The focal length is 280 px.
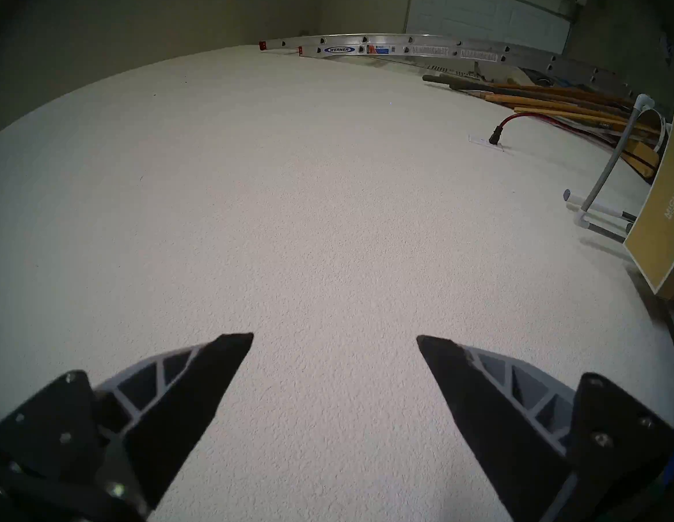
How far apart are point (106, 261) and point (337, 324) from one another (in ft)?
1.090

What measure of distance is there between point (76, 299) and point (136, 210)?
0.192 metres

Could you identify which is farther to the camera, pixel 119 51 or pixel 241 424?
pixel 119 51

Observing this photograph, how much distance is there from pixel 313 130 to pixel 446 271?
0.568m

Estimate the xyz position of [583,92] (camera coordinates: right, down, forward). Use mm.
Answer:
(1540, -1060, 1400)

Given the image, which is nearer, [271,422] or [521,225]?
[271,422]

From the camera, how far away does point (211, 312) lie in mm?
316

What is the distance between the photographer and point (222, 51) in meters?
1.968

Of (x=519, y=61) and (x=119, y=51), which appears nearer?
(x=119, y=51)

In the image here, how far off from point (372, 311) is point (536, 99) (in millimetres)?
1765

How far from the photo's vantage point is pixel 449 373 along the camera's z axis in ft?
0.285

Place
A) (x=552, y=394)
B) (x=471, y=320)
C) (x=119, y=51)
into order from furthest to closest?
(x=119, y=51)
(x=471, y=320)
(x=552, y=394)

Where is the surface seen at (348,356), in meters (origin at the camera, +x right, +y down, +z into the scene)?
(0.013, 0.102, 0.293)

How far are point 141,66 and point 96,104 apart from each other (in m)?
0.906

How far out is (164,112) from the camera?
80.6 centimetres

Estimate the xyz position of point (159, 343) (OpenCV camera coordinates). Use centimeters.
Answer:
(-19.1, 8.8, 27.9)

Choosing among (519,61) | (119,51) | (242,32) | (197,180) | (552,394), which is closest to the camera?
(552,394)

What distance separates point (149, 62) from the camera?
1.516 meters

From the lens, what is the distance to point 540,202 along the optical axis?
1.974 ft

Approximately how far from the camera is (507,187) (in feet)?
2.077

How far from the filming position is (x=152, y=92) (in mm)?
993

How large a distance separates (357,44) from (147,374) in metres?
2.234

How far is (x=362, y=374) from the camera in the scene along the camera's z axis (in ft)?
0.922
